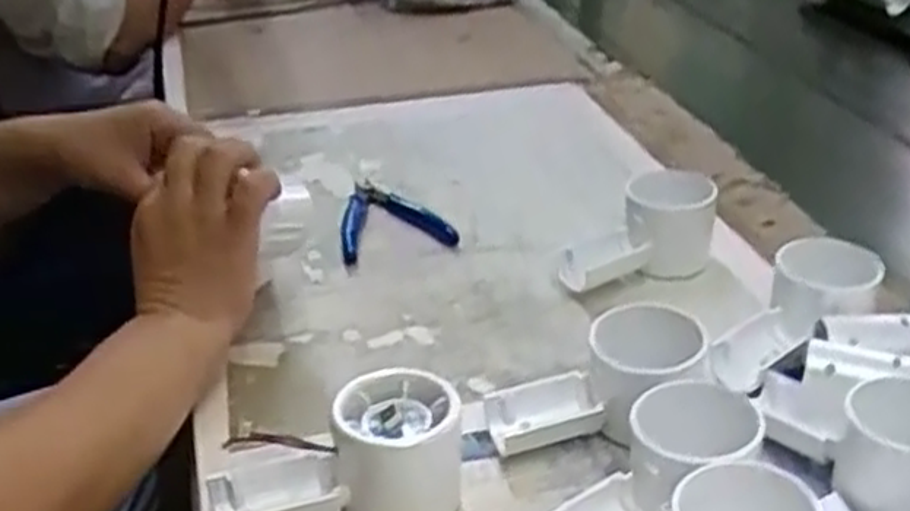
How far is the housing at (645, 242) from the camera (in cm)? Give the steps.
Edge pixels: (563, 252), (713, 229)
Real span across the line of sight ≈ 9.8 cm
Apparent span = √((713 − 563)² + (252 − 229)²) = 152 px
Focal length ≈ 1030 px
Distance from the camera = focal length × real span ÷ apparent span = 1030 × 9.8 ÷ 152 = 66.4 cm
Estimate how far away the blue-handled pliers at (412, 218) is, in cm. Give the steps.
Edge pixels: (340, 236), (460, 236)
Real span across the line of sight ≈ 8.6 cm
Apparent span = 460 − 340 = 120 px
Distance from the camera = focal length × real span ÷ apparent span = 1030 × 8.6 ÷ 120 = 73.8 cm
